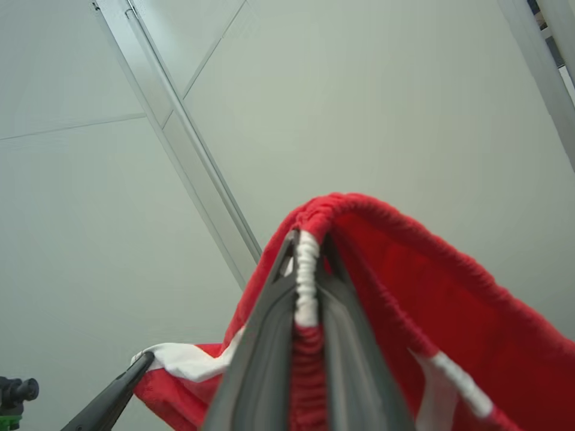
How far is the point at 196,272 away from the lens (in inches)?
36.65

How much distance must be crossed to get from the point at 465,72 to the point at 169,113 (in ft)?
2.901

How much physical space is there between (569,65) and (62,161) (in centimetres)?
111.9

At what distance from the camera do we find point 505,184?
0.515 metres

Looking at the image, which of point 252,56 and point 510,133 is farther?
point 252,56

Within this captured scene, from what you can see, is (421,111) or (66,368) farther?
(66,368)

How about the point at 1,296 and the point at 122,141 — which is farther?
the point at 122,141

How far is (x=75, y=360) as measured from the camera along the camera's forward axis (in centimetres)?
69.7

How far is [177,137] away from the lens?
1032 millimetres

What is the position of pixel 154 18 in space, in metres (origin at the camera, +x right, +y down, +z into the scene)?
(-0.418, -0.620, 0.917)

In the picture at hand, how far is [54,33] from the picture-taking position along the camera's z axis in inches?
34.48

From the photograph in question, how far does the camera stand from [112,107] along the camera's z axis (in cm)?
93.7

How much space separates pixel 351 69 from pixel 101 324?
852mm

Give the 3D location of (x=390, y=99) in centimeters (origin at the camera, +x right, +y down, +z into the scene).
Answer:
(21.2, -23.8, 59.2)

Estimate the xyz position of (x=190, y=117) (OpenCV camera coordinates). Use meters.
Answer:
(-0.330, -0.336, 1.017)

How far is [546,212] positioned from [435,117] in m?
0.256

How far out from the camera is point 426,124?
565 millimetres

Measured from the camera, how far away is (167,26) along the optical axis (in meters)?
0.895

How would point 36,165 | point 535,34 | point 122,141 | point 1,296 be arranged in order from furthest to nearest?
point 122,141 > point 36,165 > point 1,296 > point 535,34

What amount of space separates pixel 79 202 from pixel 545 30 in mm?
1063

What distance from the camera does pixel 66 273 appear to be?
0.743 metres

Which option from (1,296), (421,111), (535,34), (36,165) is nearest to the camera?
(535,34)

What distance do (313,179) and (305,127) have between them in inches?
5.35
